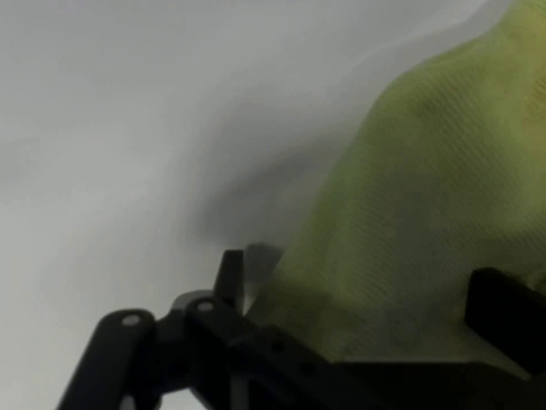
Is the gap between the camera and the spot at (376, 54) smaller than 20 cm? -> Yes.
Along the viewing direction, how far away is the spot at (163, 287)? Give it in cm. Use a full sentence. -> The distance between the lens and the spot at (163, 287) is 17.4 cm.
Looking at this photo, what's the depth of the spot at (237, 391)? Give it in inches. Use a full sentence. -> From where the picture was taken, the spot at (237, 391) is about 3.8 in away.
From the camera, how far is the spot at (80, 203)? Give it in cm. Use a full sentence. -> The z-distance from the camera to the spot at (80, 203) is 17.5 cm.
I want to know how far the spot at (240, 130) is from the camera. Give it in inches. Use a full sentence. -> From where the picture was taken, the spot at (240, 130) is about 6.4 in away.
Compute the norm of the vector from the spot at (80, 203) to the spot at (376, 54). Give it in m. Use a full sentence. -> The segment joining the spot at (80, 203) and the spot at (376, 54) has a length of 0.132 m.
